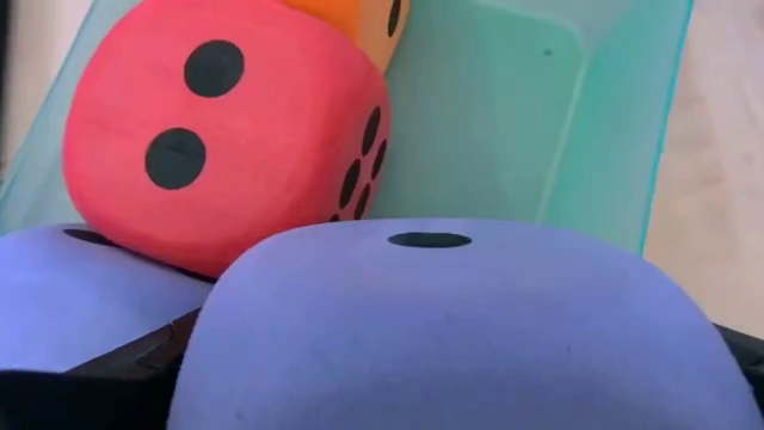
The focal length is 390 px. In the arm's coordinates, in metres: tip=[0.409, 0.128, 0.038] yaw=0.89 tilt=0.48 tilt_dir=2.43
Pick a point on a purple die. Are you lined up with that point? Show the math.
Purple die: at (453, 321)
Going straight down, the gripper lands at: (420, 286)
Error right in the image ≈ -0.001 m
Error up in the image ≈ -0.002 m
Image right, in the arm's axes = (cos(yaw), sin(yaw)) = (cos(0.89), sin(0.89)) = (0.629, 0.777)
Image up, in the arm's axes = (-sin(yaw), cos(yaw)) = (-0.777, 0.629)
Move = error right × image right + error up × image up = -0.001 × (0.629, 0.777) + (-0.002) × (-0.777, 0.629) = (0.001, -0.002) m
New position = tip + move = (0.409, 0.128) + (0.001, -0.002) = (0.410, 0.126) m
Length of the move = √(0.001² + (-0.002)²) = 0.002 m
Lined up (within 0.02 m)? 0.002 < 0.02, so yes
